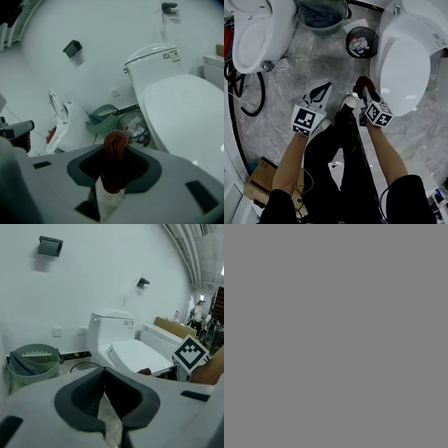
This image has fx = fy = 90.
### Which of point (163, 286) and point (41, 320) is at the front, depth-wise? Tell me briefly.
The nearer one is point (41, 320).

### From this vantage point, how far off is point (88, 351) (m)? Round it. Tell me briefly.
Looks like 1.04m.

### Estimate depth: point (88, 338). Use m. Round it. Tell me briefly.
About 0.71m.

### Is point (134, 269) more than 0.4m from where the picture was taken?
yes

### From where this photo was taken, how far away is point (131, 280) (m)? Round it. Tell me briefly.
Maybe 0.95m.

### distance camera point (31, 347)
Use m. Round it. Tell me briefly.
Its depth is about 0.53m.

